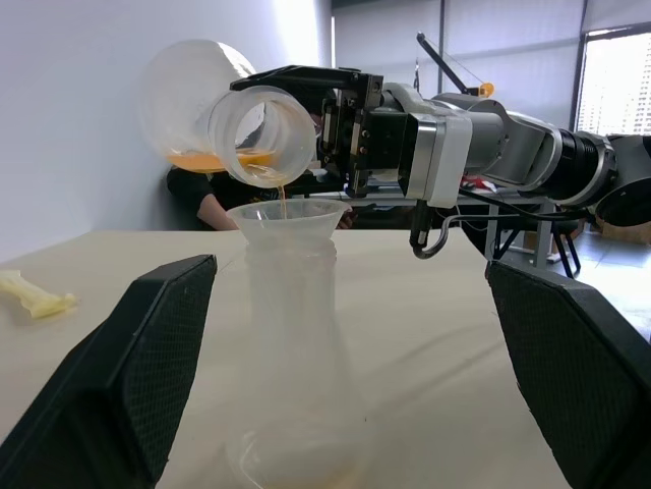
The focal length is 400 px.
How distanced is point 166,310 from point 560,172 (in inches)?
13.11

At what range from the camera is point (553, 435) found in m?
0.072

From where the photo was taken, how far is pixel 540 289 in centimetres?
7.7

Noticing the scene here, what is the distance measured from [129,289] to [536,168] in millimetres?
315

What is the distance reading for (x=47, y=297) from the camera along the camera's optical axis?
469 mm

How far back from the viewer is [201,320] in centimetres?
8.8

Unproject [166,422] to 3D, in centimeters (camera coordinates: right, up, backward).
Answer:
(-2.8, -3.2, -6.9)

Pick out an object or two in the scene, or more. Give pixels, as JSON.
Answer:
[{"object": "thin stream", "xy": [282, 199]}, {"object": "bottle", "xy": [290, 307]}]

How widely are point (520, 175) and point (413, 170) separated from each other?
13.2 centimetres

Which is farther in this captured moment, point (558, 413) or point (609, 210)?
point (609, 210)

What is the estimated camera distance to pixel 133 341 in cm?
6.0

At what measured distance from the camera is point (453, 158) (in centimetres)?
22.3

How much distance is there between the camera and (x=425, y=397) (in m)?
0.283

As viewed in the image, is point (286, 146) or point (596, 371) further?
point (286, 146)

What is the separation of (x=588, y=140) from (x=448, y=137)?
179 millimetres

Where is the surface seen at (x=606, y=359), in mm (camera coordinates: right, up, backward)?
(44, -18, -60)

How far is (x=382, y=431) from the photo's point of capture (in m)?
0.247
